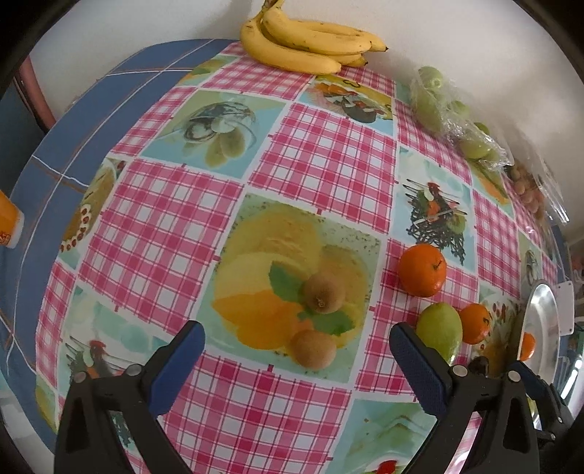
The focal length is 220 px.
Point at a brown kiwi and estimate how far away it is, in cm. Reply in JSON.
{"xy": [323, 290], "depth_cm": 12.9}
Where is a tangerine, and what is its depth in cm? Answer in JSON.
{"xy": [422, 264], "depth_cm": 13.6}
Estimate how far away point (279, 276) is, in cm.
15.0
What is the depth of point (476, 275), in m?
0.177
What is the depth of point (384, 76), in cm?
27.0
